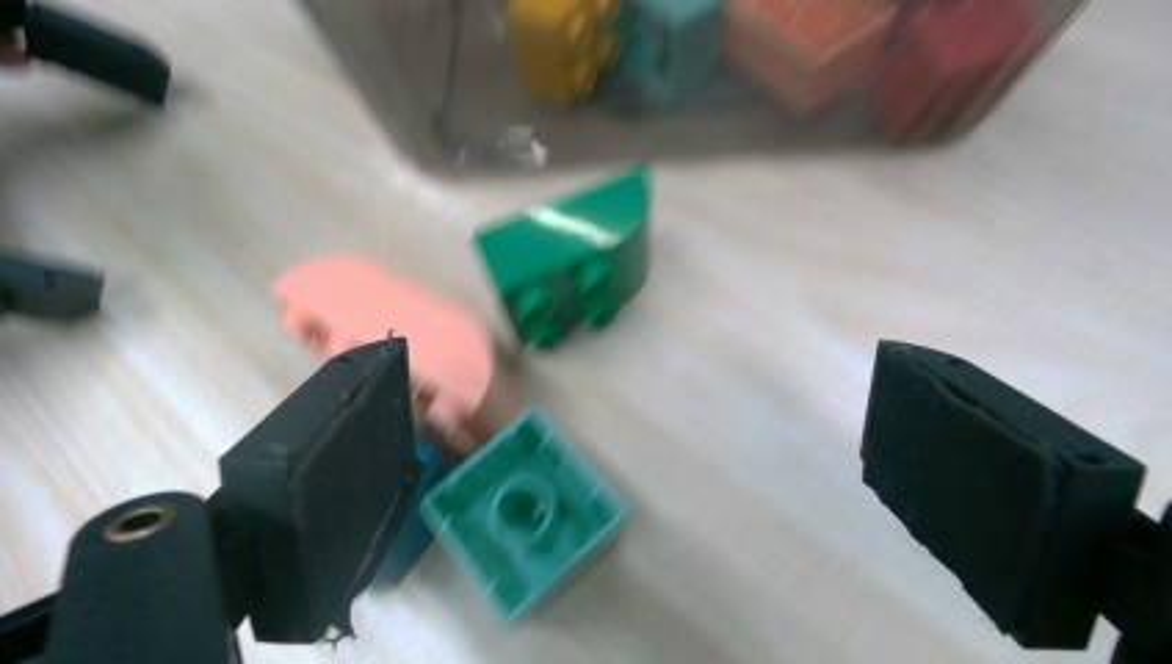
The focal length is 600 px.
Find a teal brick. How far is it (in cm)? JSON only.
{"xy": [526, 529], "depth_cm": 13.2}
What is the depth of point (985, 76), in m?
0.164
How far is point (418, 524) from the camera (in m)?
0.135
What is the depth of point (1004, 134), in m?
0.190
